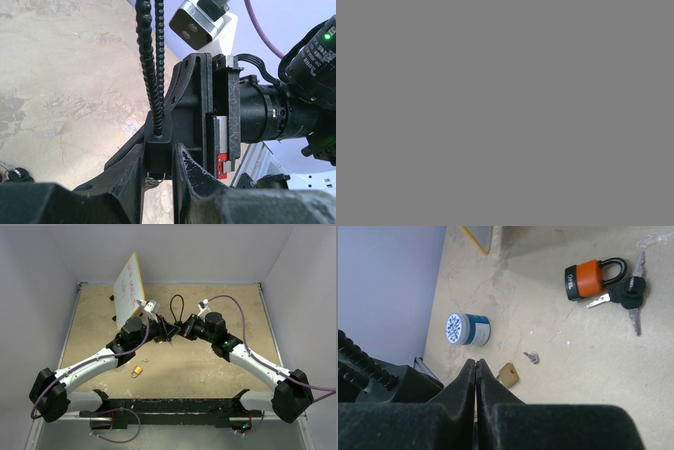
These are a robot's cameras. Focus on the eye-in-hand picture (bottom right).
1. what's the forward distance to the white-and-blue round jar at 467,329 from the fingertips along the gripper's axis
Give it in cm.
Approx. 21 cm
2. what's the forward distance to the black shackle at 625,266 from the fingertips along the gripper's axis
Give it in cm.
Approx. 15 cm
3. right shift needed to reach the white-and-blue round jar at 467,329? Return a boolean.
False
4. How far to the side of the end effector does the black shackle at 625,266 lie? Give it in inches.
7 in to the right
